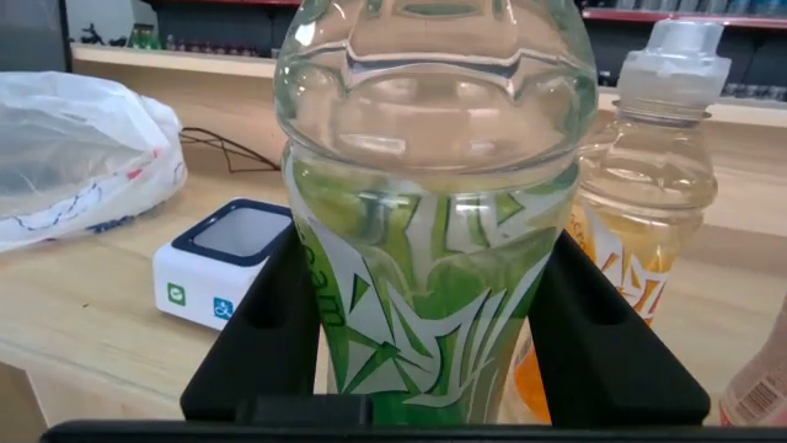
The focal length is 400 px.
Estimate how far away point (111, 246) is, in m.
0.440
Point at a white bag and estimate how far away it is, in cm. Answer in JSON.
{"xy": [74, 148], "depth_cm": 59.3}
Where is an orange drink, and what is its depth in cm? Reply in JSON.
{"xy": [646, 209], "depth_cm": 17.2}
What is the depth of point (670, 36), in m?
0.171
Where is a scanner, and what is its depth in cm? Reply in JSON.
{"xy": [228, 263], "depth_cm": 30.9}
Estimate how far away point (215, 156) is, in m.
0.736
